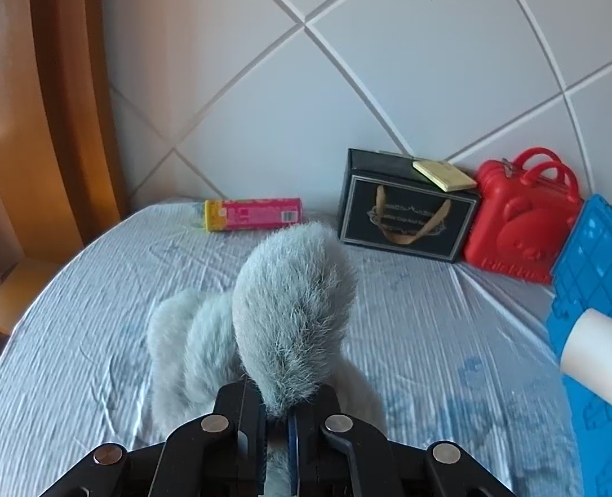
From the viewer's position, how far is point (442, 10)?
0.543 m

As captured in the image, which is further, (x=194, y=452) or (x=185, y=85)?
(x=185, y=85)

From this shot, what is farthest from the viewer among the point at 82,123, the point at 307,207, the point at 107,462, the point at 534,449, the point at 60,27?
the point at 307,207

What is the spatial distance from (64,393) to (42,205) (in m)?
0.573

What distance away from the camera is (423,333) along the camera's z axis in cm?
60.2

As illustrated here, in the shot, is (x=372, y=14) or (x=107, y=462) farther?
(x=372, y=14)

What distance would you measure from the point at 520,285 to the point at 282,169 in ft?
2.114

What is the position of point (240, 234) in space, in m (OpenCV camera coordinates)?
(-0.146, -0.031, 0.766)

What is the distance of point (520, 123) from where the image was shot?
660 mm

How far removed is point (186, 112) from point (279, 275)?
774 millimetres

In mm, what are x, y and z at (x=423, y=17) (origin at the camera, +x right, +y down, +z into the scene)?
(244, -462, 559)

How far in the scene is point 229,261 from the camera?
697mm

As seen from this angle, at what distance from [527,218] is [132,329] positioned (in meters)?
0.789

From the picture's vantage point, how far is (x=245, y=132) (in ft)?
2.505

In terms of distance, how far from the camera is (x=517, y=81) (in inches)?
23.73

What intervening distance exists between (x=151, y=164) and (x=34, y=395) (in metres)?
0.633

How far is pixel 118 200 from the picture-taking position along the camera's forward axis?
0.792 metres

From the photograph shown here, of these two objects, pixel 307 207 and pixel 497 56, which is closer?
pixel 497 56

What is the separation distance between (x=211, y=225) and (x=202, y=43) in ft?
1.327

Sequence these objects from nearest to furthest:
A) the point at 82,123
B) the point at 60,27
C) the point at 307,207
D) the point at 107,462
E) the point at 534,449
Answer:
the point at 107,462, the point at 534,449, the point at 60,27, the point at 82,123, the point at 307,207

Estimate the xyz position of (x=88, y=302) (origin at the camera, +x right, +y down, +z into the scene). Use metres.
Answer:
(-0.413, 0.100, 0.567)

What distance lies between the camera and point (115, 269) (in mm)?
642

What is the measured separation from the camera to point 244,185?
85.1 centimetres
